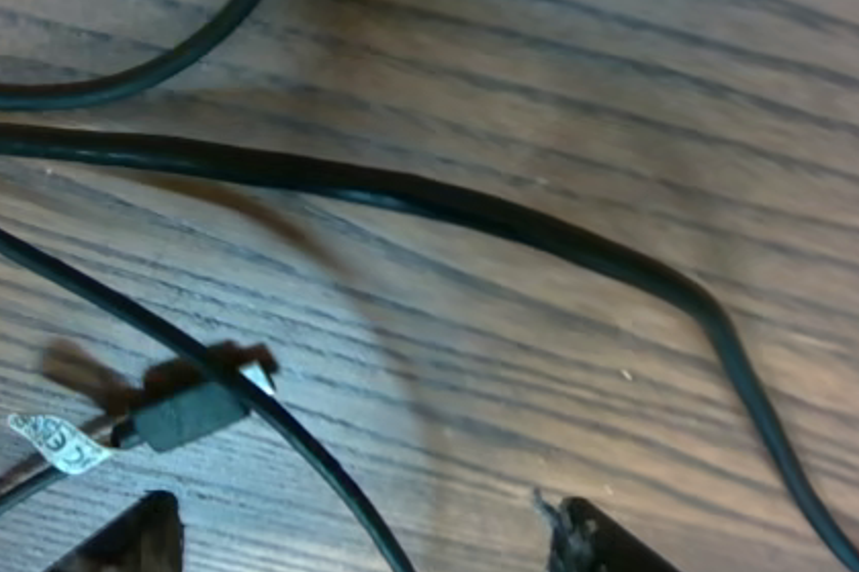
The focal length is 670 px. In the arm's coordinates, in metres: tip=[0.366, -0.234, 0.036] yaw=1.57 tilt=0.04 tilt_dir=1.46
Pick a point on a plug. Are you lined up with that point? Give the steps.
Plug: pixel (191, 415)
Going straight down, the gripper lands at: (360, 369)
Offset right in the image ≈ -0.033 m
Offset up in the image ≈ -0.008 m
Image right, in the arm's axes = (cos(yaw), sin(yaw)) = (cos(1.57), sin(1.57)) = (0.001, 1.000)
Image up, in the arm's axes = (-sin(yaw), cos(yaw)) = (-1.000, 0.001)
Move = offset right × image right + offset up × image up = -0.033 × (0.001, 1.000) + (-0.008) × (-1.000, 0.001) = (0.008, -0.033) m
Target = tip + move = (0.366, -0.234) + (0.008, -0.033) = (0.374, -0.267) m
Length of the move = √(0.008² + (-0.033)²) = 0.034 m
Lined up (within 0.02 m)? 0.034 ≥ 0.02, so no
